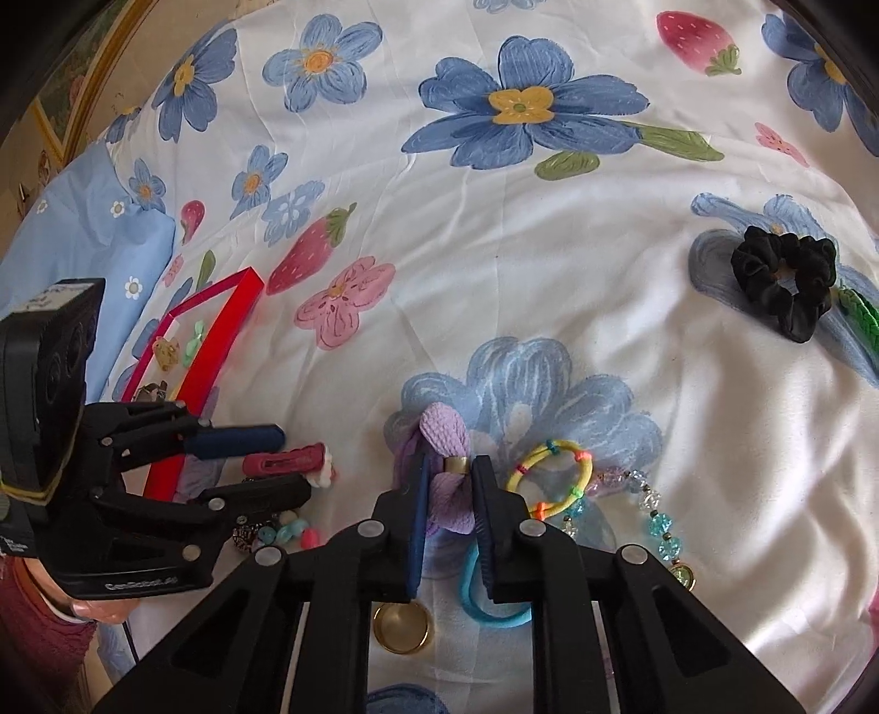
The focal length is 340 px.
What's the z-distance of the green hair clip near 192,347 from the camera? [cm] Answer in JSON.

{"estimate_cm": 27.7}

